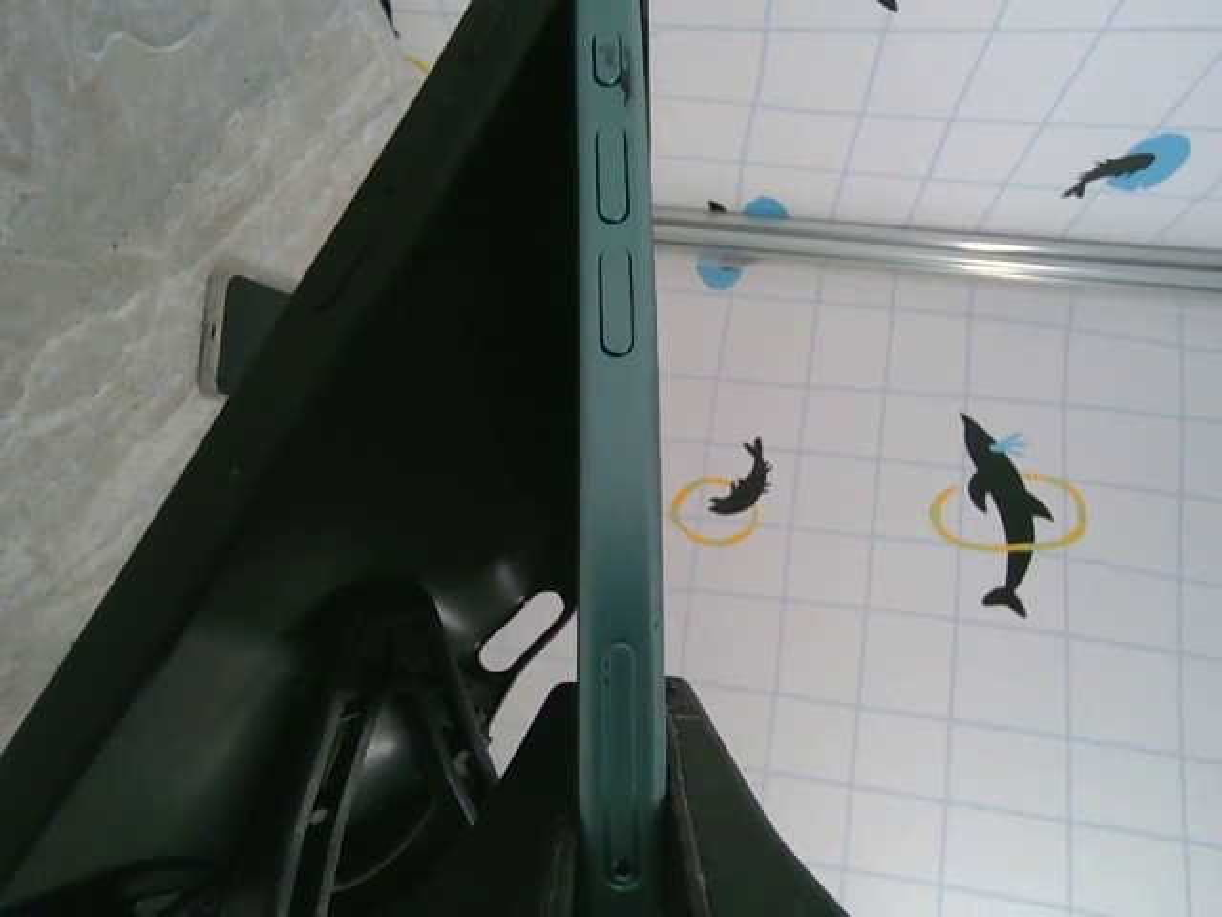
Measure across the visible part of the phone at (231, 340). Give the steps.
Real size ≈ 7.3 cm
Edge pixels: (213, 396), (252, 278)
Size in pixels = √((252 − 213)² + (396 − 278)²) = 124 px
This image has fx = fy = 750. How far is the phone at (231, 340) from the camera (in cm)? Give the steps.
Depth = focal length × real size ÷ size in pixels = 750 × 7.3 ÷ 124 = 44.2 cm
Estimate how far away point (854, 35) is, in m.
0.543
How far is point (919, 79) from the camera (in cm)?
57.0
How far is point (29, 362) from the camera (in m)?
0.312
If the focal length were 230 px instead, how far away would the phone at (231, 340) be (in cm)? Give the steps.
Depth = focal length × real size ÷ size in pixels = 230 × 7.3 ÷ 124 = 13.5 cm
